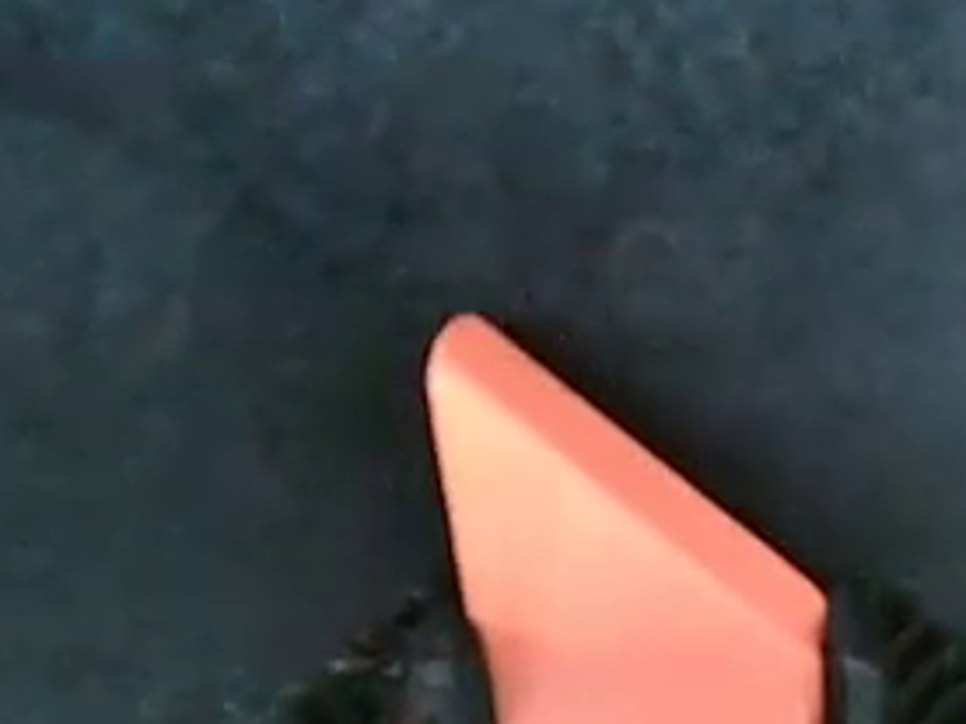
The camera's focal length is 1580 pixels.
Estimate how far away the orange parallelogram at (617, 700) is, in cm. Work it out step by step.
True size ≈ 2.5 cm
Endpoints: (497, 721), (825, 665)
Apparent size = √((825 - 497)² + (721 - 665)²) = 333 px
Distance from the camera = focal length × true size / apparent size = 1580 × 2.5 / 333 = 11.9 cm
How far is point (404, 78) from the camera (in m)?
0.10
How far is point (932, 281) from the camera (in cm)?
10.4
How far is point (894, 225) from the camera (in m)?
0.10
